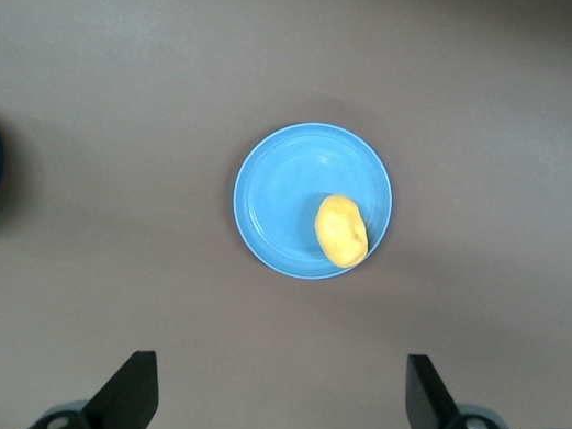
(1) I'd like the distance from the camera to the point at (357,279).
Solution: 22.4 inches
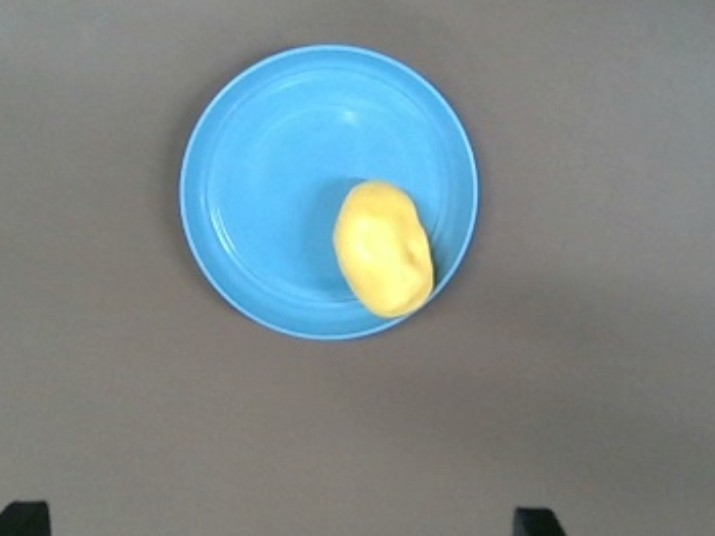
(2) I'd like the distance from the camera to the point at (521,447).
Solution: 23.3 inches
